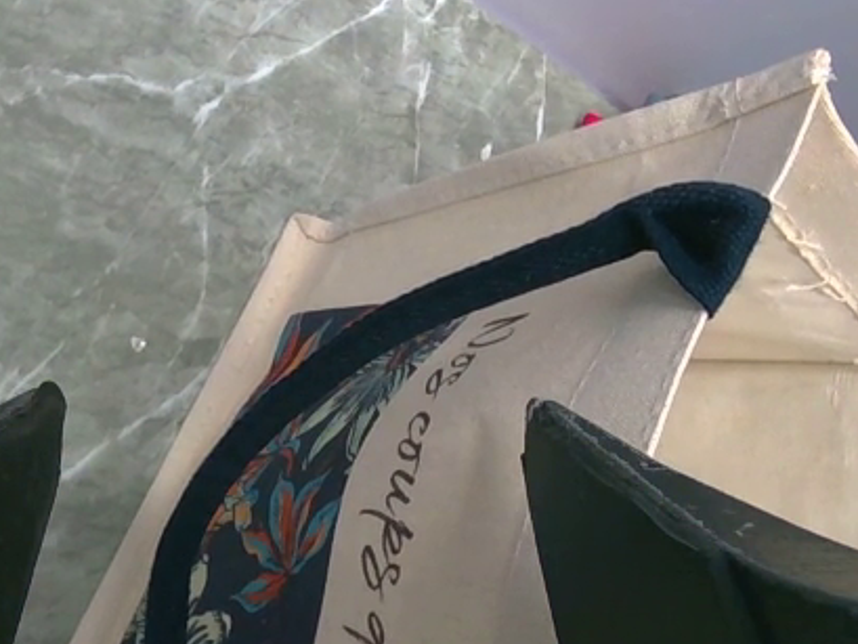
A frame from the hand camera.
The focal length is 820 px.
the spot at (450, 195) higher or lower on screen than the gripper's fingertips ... higher
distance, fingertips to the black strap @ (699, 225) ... 4.1 inches
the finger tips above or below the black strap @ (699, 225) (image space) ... below
